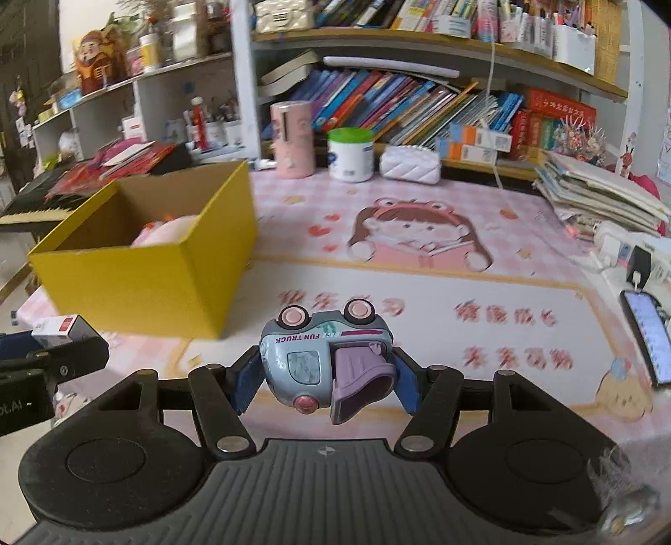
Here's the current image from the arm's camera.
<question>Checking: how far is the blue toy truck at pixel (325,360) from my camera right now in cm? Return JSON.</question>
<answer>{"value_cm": 11.3}</answer>
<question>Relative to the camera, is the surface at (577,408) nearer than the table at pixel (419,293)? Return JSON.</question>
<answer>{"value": true}</answer>
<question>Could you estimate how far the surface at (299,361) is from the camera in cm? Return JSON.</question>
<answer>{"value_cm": 11.3}</answer>
